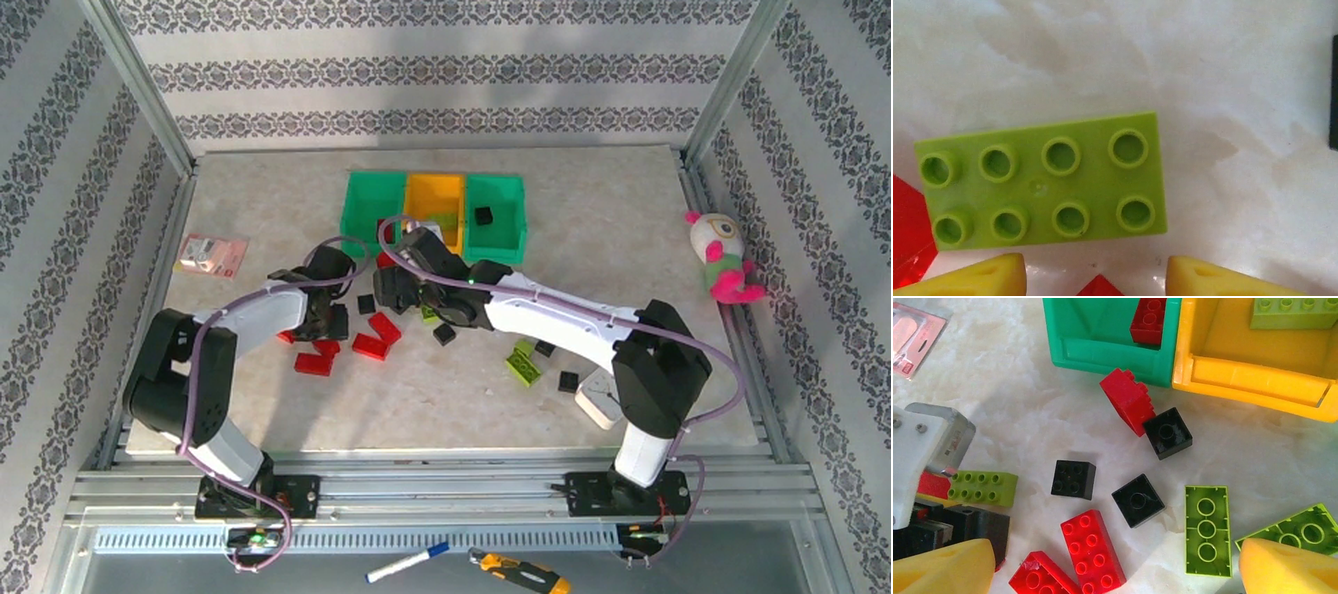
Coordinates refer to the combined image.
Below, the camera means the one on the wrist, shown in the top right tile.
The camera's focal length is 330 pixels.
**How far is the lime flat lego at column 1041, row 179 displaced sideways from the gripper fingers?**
Left: 14mm.

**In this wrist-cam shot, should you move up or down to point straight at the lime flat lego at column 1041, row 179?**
Up.

